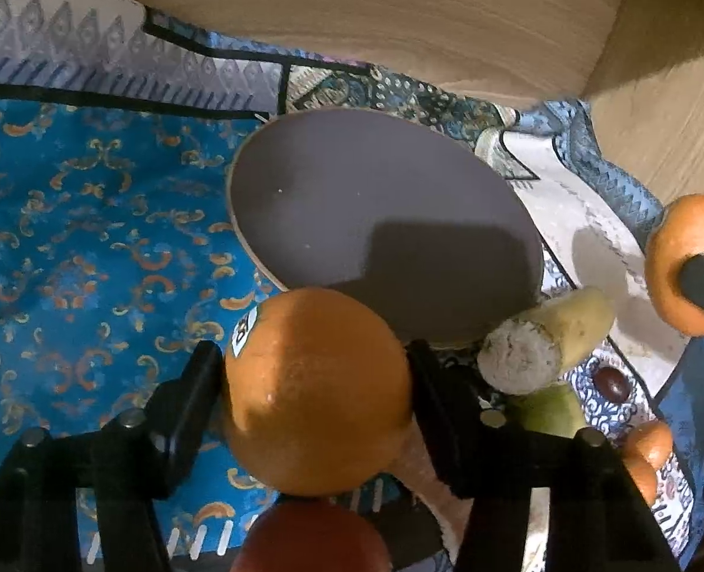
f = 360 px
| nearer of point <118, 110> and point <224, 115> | point <118, 110> |
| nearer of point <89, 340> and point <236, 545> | point <236, 545> |
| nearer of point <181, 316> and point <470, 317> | point <181, 316> |
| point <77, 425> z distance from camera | 10.7 cm |
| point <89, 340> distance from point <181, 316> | 4.5 cm |
